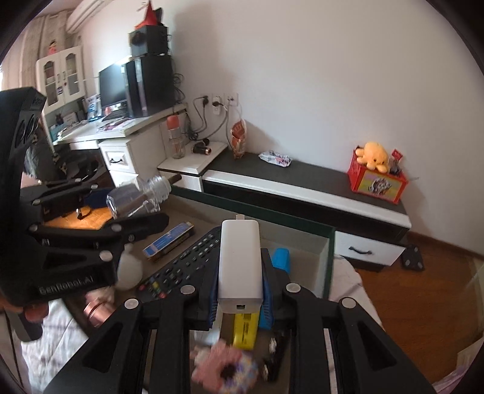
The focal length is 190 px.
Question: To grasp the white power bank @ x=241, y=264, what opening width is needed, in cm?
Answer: Approx. 2.2 cm

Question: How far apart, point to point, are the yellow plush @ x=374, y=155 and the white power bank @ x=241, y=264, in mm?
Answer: Approx. 961 mm

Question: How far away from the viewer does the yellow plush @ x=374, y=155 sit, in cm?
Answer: Approx. 72.0 cm

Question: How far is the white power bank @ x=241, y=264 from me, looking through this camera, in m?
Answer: Approx. 0.095 m

